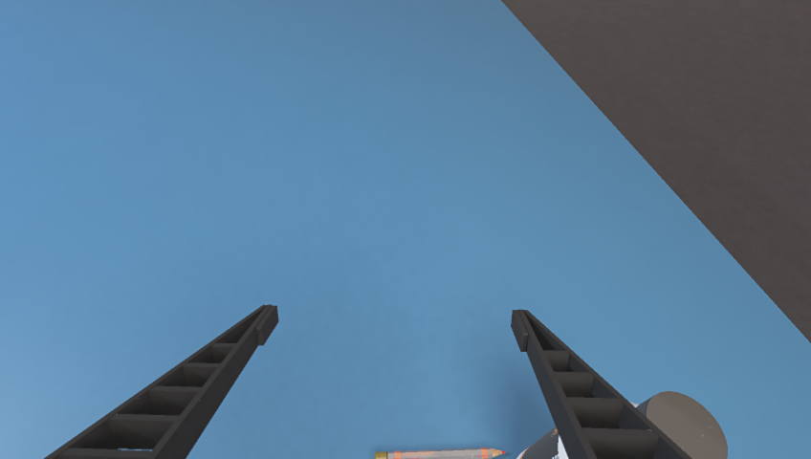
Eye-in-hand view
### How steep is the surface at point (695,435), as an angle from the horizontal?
0°

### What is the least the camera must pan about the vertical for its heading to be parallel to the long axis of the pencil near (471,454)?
83°

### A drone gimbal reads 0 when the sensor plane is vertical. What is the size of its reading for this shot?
49°

